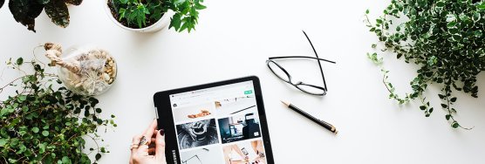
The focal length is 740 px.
<question>the glass jar seen at (88,70) how wide</question>
<answer>10 cm.</answer>
<question>I'd like to know the width of the eyeglasses seen at (299,85).</question>
<answer>14 cm.</answer>
<question>Please, the length of the black pencil seen at (311,118)?</question>
<answer>13 cm.</answer>
<question>In three-dimensional space, how far apart are the eyeglasses seen at (299,85) and the glass jar seen at (88,70)?</question>
<answer>44 cm.</answer>
